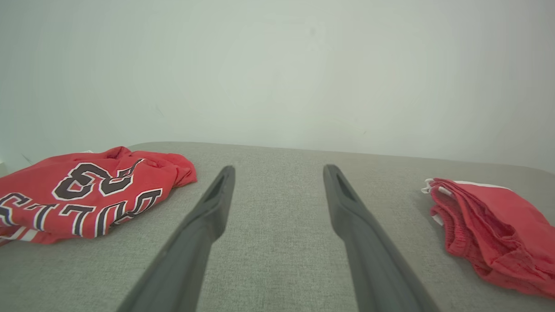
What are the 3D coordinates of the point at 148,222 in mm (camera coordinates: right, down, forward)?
(-152, 78, 252)

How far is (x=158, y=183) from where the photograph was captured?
27.5 cm

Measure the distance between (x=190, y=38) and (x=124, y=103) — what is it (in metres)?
0.256

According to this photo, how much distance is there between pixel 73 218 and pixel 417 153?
0.782 m

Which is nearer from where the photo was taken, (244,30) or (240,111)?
(244,30)

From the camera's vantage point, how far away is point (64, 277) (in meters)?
0.190

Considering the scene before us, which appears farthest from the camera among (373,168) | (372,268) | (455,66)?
(455,66)

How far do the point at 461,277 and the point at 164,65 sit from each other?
0.688 meters

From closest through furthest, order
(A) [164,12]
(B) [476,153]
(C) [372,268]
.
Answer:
(C) [372,268]
(A) [164,12]
(B) [476,153]

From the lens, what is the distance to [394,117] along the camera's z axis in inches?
24.50

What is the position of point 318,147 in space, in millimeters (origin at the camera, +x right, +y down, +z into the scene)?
(122, -26, 655)

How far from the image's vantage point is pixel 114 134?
629 millimetres

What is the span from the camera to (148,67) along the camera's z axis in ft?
1.838

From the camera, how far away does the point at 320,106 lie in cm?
60.8

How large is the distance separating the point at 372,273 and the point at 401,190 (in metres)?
0.333

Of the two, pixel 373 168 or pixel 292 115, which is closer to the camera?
pixel 373 168

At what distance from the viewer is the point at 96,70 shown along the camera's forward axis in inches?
22.04

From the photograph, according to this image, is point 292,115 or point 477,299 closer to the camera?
point 477,299

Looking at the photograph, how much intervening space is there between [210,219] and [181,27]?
0.594 metres

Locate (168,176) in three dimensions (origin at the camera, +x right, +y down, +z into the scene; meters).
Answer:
(-0.144, 0.027, 0.288)

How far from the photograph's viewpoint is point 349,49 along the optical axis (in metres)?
0.554

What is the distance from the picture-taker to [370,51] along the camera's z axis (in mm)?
556

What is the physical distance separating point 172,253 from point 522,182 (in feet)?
2.125
